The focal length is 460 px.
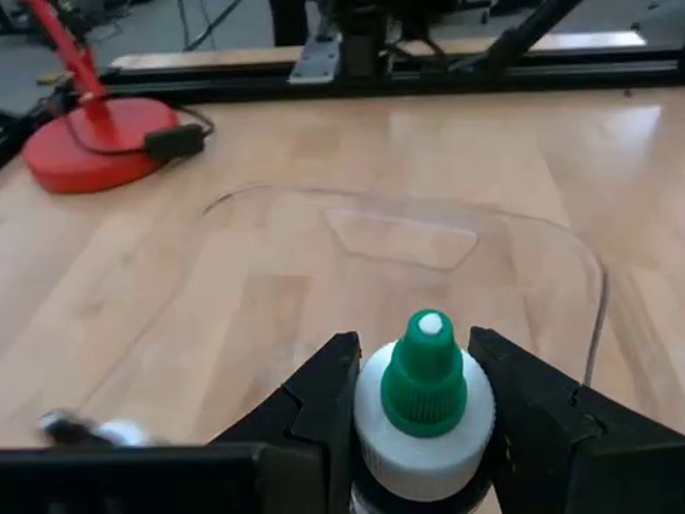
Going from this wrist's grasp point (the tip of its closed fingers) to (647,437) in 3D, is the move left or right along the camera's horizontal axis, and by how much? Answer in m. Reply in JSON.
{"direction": "right", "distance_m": 0.023}

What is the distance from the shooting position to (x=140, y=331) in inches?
11.81

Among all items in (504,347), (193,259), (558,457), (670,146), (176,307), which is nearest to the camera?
(558,457)

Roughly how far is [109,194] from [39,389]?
19.9 centimetres

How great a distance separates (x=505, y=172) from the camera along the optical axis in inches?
15.24

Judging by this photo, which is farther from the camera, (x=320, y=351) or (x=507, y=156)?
(x=507, y=156)

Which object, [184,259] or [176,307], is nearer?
[176,307]

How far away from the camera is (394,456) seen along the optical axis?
7.8cm

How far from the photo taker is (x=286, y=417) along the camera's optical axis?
65 millimetres

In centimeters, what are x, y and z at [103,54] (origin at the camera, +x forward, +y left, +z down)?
(304.9, 153.8, -130.0)

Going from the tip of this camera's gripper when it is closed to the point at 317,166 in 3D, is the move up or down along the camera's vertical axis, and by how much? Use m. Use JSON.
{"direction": "up", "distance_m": 0.102}

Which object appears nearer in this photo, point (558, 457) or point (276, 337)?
point (558, 457)

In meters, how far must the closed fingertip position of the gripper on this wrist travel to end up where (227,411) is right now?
0.175

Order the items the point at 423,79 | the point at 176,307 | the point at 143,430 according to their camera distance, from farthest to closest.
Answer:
the point at 423,79 > the point at 176,307 > the point at 143,430

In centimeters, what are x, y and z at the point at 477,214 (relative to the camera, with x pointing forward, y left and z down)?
(34.9, -10.3, -3.2)

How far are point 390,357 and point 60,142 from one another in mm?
467

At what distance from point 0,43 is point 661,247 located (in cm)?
456.2

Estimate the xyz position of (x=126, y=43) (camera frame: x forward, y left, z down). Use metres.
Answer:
(3.138, 1.434, -1.417)

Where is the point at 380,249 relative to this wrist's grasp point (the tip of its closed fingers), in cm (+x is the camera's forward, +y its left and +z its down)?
(22.3, -1.2, -2.6)

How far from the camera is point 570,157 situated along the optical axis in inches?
15.49

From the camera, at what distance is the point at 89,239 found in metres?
0.377

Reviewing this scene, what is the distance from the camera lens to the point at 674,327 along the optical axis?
0.844 feet

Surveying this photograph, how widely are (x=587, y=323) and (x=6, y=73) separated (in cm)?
385.4

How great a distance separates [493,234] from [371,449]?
276 mm

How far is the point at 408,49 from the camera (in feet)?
1.845

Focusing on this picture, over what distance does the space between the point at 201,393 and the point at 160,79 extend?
453 mm

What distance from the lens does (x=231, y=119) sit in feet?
1.672
